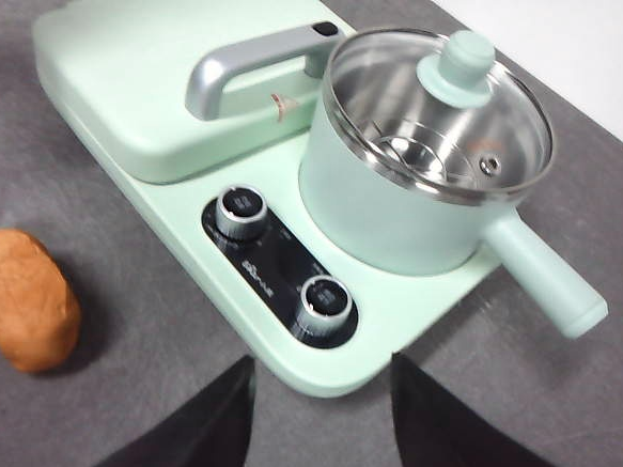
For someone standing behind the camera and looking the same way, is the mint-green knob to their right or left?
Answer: Right
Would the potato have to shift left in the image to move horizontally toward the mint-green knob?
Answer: No
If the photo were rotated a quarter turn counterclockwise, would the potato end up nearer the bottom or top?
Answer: Bottom
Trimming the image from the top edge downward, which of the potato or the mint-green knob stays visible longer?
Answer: The potato
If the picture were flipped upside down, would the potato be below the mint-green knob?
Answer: No
